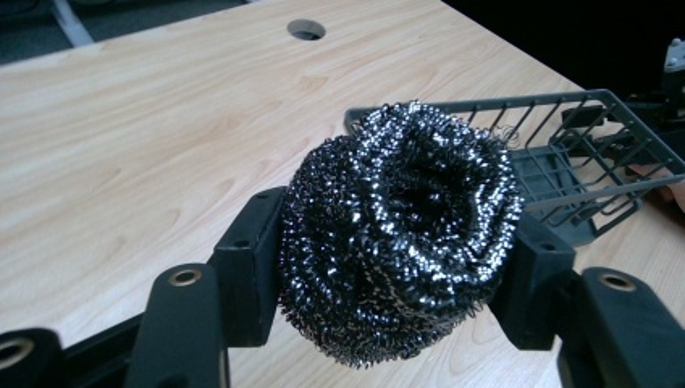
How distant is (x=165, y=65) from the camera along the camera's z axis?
0.371m

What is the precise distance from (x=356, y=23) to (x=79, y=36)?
132.9 centimetres

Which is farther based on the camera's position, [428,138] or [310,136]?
[310,136]

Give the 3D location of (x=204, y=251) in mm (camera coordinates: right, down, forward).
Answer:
(-104, 43, 262)

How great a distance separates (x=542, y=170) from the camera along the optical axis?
313 millimetres

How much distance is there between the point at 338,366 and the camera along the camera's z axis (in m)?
0.231

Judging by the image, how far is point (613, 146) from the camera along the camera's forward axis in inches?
12.74

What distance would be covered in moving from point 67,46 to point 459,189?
168.2cm

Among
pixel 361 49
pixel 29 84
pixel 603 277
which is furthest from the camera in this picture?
pixel 361 49

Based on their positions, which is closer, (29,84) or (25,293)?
(25,293)

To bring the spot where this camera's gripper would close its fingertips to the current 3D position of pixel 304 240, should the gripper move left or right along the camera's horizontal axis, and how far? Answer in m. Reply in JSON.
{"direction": "left", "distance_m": 0.018}

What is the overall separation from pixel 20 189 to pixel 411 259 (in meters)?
0.328

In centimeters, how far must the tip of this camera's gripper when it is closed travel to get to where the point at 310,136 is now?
24.3

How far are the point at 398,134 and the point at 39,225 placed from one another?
0.294m

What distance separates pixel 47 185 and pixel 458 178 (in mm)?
322

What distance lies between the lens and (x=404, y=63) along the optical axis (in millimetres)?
442

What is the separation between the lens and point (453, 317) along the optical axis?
0.069 meters

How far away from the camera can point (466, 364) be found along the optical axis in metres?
0.245

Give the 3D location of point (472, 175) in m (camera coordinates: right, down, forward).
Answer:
(0.028, -0.004, 0.076)

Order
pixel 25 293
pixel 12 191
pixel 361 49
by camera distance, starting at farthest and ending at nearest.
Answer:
pixel 361 49 > pixel 12 191 > pixel 25 293

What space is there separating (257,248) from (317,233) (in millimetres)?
13

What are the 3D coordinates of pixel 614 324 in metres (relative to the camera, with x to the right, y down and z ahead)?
(0.043, 0.020, 0.054)

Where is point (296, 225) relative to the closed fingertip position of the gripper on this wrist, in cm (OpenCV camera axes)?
(-2.0, 0.0, -3.2)

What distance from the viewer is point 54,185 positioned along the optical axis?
0.273m

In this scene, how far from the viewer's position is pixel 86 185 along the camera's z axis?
277 mm

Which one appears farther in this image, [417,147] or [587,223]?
[587,223]

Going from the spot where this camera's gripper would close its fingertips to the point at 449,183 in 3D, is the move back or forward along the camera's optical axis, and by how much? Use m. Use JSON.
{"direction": "back", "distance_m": 0.036}
